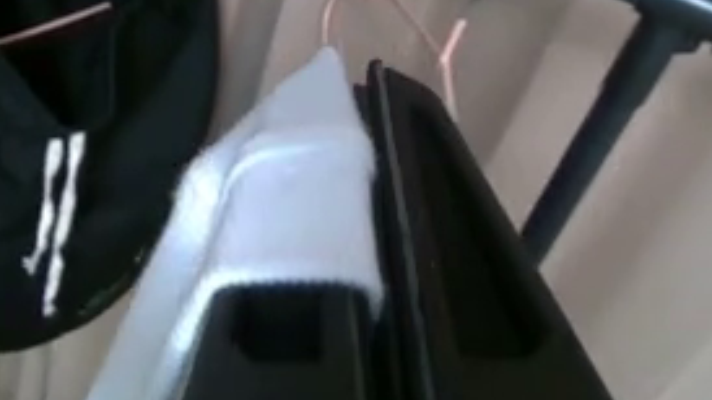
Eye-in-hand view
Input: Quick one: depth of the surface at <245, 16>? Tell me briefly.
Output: Looks like 78 cm.
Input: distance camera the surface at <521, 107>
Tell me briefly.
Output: About 72 cm.
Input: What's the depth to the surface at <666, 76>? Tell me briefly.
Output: I'd estimate 70 cm.
